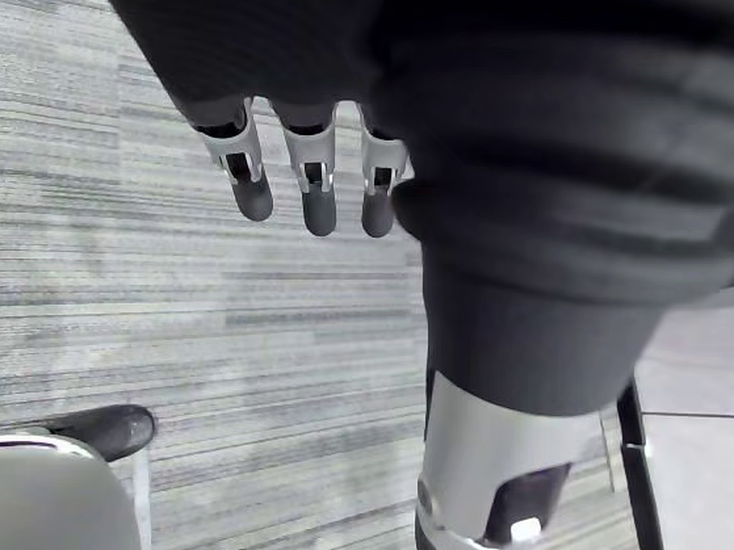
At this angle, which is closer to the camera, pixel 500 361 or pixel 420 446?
pixel 500 361

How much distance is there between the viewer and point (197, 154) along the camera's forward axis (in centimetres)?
63.3

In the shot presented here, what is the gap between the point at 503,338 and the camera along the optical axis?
0.06 meters

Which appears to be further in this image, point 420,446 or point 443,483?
point 420,446

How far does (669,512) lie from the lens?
873mm

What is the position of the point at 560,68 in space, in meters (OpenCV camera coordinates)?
(0.023, -0.025, 0.046)

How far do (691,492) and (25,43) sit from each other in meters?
1.47

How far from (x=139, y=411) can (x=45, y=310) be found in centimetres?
17.3

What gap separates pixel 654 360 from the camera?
0.91 m

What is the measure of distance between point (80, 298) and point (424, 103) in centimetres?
62.0

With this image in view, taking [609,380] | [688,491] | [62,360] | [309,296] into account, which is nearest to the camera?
[609,380]

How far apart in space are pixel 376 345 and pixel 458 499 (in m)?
0.62

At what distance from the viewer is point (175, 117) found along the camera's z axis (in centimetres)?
63.2

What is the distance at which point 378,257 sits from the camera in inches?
28.63

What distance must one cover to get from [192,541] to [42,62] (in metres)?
0.69

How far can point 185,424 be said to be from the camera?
56.0 cm

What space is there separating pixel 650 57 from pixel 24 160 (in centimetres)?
70.6

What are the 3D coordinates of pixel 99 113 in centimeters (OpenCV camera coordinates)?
(-37.8, -22.8, 59.0)

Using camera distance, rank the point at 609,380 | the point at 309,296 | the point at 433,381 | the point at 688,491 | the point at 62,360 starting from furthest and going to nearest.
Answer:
the point at 688,491, the point at 309,296, the point at 62,360, the point at 433,381, the point at 609,380

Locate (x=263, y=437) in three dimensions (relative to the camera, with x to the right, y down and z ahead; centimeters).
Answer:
(-15.4, 24.2, 59.4)

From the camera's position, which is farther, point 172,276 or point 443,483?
point 172,276

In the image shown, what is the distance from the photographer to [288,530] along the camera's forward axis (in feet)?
1.91

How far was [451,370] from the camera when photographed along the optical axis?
0.07 meters
